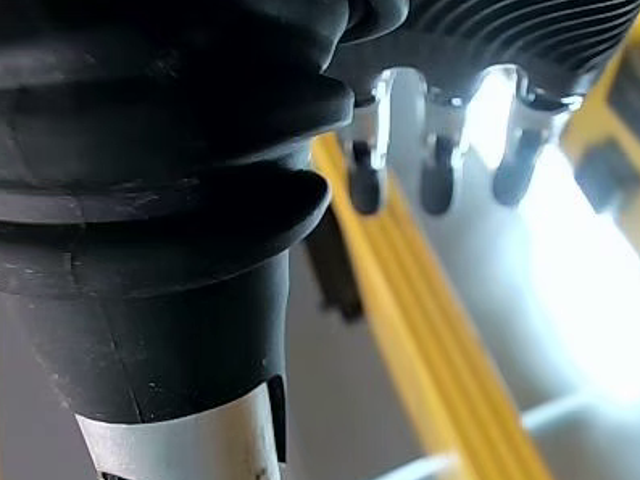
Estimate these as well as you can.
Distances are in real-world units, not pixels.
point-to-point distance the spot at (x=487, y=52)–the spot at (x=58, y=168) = 9 centimetres
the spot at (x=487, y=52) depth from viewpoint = 10 centimetres
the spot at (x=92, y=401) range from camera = 6 centimetres
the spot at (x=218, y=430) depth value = 6 centimetres
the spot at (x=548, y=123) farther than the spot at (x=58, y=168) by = 9 centimetres
